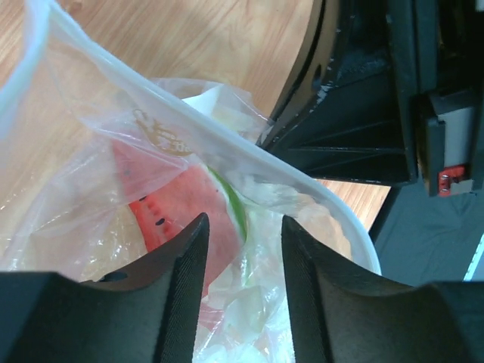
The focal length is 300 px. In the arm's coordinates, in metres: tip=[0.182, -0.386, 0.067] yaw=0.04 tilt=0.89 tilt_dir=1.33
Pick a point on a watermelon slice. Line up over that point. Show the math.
Watermelon slice: at (163, 212)
Where the gripper would land: (233, 218)
Error right in the image: about -0.038 m
Error up in the image: about 0.003 m
Image right, in the arm's axes = (cos(yaw), sin(yaw)) = (cos(0.04), sin(0.04)) = (0.999, 0.040)
Image up, in the arm's axes = (-sin(yaw), cos(yaw)) = (-0.040, 0.999)
Move = error right * image right + error up * image up = -0.038 * (0.999, 0.040) + 0.003 * (-0.040, 0.999) = (-0.038, 0.001) m
New position = tip + move = (0.182, -0.386) + (-0.038, 0.001) = (0.144, -0.385) m
Length of the move = sqrt((-0.038)^2 + 0.001^2) = 0.038 m
Lined up to begin with (within 0.02 m)? 0.038 >= 0.02, so no
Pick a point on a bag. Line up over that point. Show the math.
Bag: at (98, 138)
Where the gripper would land: (233, 218)
Error right in the image: about -0.075 m
Error up in the image: about 0.047 m
Image right, in the arm's axes = (cos(yaw), sin(yaw)) = (cos(0.04), sin(0.04)) = (0.999, 0.040)
Image up, in the arm's axes = (-sin(yaw), cos(yaw)) = (-0.040, 0.999)
Move = error right * image right + error up * image up = -0.075 * (0.999, 0.040) + 0.047 * (-0.040, 0.999) = (-0.077, 0.044) m
New position = tip + move = (0.182, -0.386) + (-0.077, 0.044) = (0.105, -0.342) m
Length of the move = sqrt((-0.077)^2 + 0.044^2) = 0.089 m
Lined up to begin with (within 0.02 m)? 0.089 >= 0.02, so no
